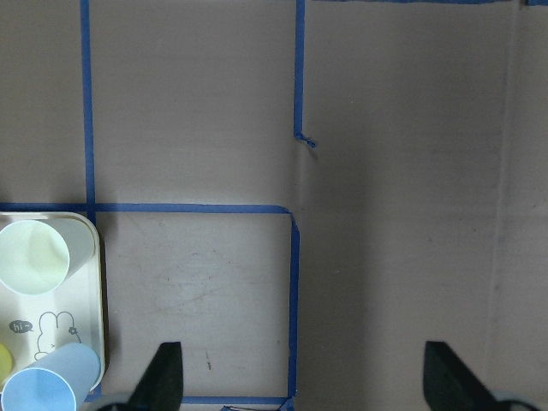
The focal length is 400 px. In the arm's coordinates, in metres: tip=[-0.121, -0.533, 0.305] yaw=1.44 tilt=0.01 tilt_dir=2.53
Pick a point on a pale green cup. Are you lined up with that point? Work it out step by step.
Pale green cup: pixel (34, 257)
Going straight down, the gripper lands at: (286, 229)
Gap right in the picture ≈ -0.297 m
Gap up in the picture ≈ -0.029 m
Picture right, in the arm's axes = (cos(yaw), sin(yaw)) = (cos(1.44), sin(1.44)) = (0.130, 0.991)
Picture up, in the arm's axes = (-sin(yaw), cos(yaw)) = (-0.991, 0.130)
Move = gap right × picture right + gap up × picture up = -0.297 × (0.130, 0.991) + (-0.029) × (-0.991, 0.130) = (-0.010, -0.298) m
New position = tip + move = (-0.121, -0.533) + (-0.010, -0.298) = (-0.131, -0.831) m
Distance to move = √((-0.010)² + (-0.298)²) = 0.298 m
Lined up (within 0.02 m)? 0.298 ≥ 0.02, so no
